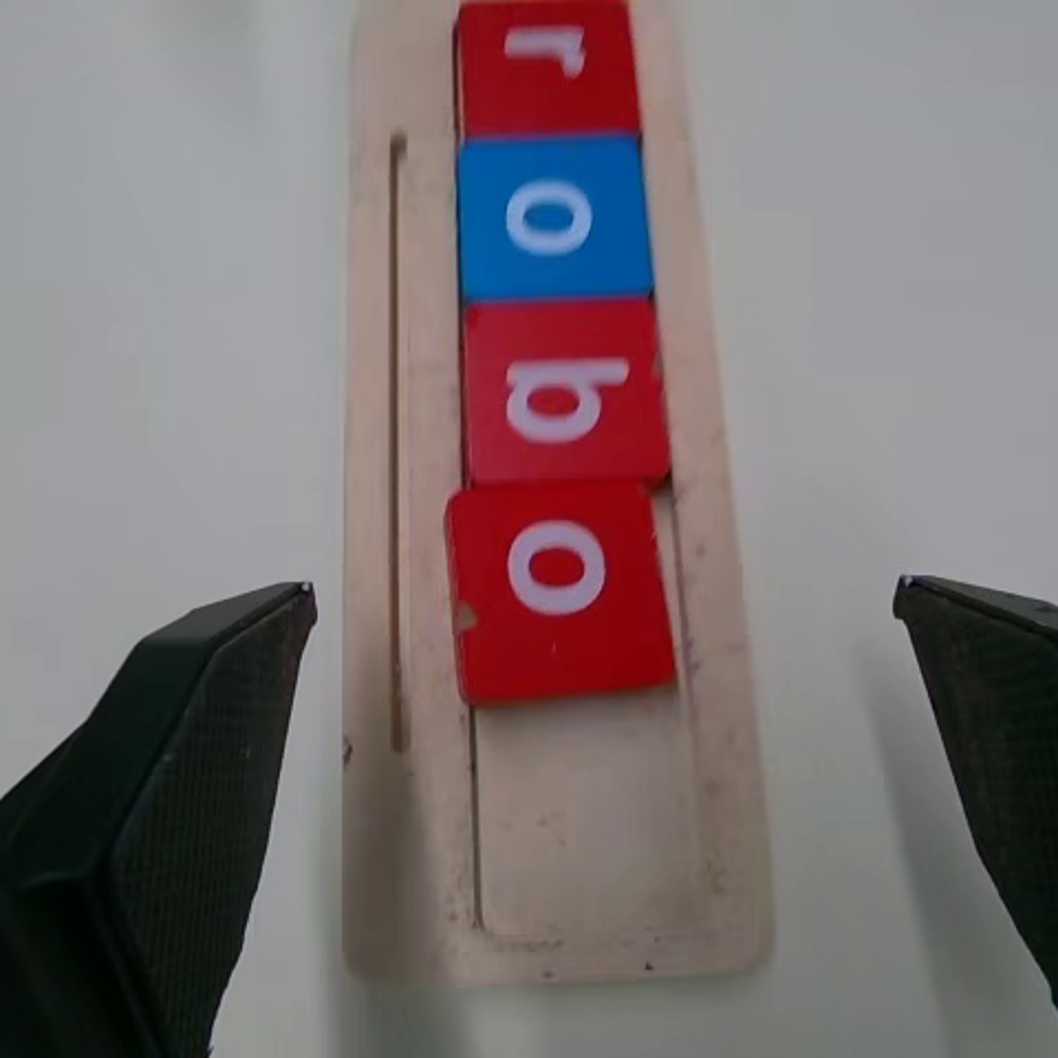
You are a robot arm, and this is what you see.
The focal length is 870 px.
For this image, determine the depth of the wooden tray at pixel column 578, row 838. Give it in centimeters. 12.1 centimeters.
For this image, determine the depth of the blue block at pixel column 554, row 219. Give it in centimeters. 14.4 centimeters.
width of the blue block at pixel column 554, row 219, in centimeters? 3.1 centimeters.
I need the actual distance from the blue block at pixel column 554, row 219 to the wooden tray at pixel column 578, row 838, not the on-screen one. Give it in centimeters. 9.8 centimeters.
